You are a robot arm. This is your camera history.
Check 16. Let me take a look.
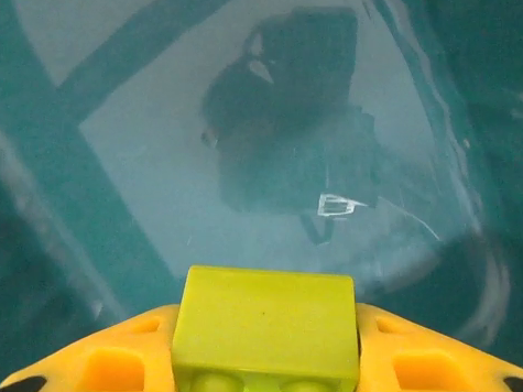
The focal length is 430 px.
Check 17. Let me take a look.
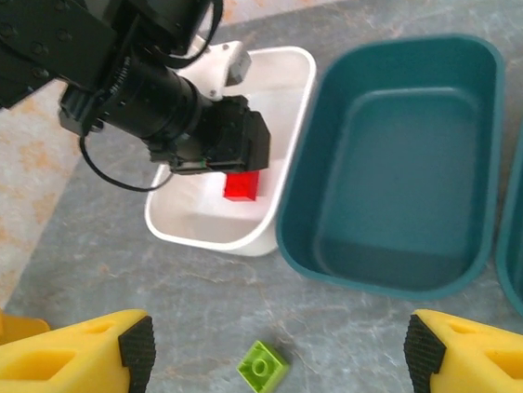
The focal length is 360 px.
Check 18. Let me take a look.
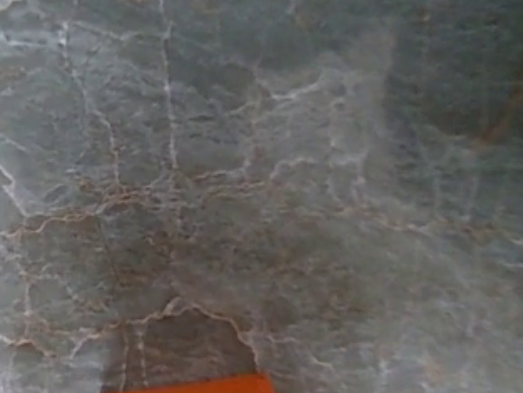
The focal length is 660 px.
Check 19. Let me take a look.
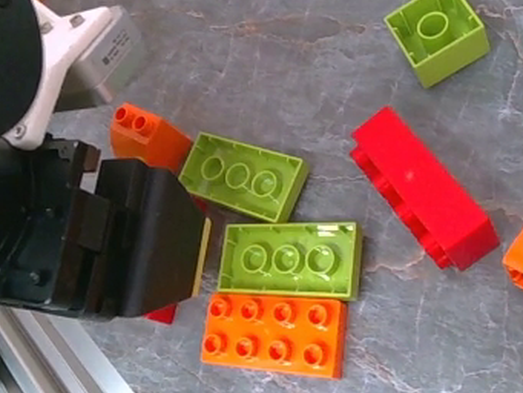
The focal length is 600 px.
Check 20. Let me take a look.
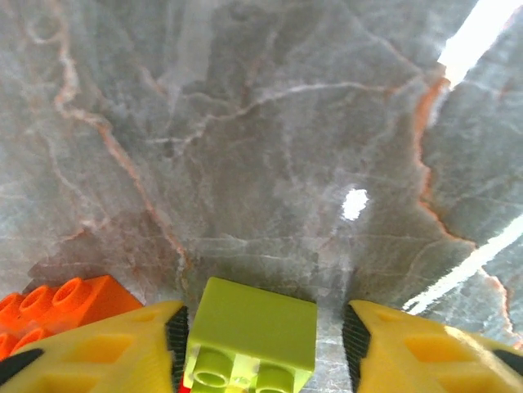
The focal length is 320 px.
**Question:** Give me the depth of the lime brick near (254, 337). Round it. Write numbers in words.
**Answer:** Three inches

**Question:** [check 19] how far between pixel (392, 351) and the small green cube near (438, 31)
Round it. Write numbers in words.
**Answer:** Five inches

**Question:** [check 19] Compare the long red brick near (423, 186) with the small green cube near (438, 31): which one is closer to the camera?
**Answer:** The long red brick

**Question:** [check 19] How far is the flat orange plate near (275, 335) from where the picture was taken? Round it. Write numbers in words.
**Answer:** Ten inches

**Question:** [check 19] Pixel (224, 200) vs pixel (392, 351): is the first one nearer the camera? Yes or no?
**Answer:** No

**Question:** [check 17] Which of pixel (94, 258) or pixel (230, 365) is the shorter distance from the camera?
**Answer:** Pixel (230, 365)

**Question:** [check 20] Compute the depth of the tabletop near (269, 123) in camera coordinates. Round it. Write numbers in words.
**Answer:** Two inches

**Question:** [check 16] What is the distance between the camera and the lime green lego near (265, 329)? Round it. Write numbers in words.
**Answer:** Three inches

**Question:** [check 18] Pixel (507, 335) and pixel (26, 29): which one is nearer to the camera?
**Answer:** Pixel (26, 29)

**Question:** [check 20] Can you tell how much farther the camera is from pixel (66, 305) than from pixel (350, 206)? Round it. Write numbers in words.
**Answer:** One inch

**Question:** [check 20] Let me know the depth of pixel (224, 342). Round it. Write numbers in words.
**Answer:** Three inches

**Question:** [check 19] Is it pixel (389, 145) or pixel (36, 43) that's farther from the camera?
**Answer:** Pixel (389, 145)

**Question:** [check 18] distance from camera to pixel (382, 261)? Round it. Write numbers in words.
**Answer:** Five inches

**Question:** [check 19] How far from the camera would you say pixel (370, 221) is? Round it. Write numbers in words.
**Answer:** Ten inches

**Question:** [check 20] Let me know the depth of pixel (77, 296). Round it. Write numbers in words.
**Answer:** Four inches

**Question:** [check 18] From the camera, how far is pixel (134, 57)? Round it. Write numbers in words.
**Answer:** Four inches

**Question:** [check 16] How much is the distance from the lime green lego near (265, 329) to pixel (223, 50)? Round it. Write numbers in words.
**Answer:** Three inches

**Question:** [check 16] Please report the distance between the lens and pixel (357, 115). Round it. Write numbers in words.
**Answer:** Five inches

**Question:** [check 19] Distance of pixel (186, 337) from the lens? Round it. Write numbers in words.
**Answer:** Eleven inches

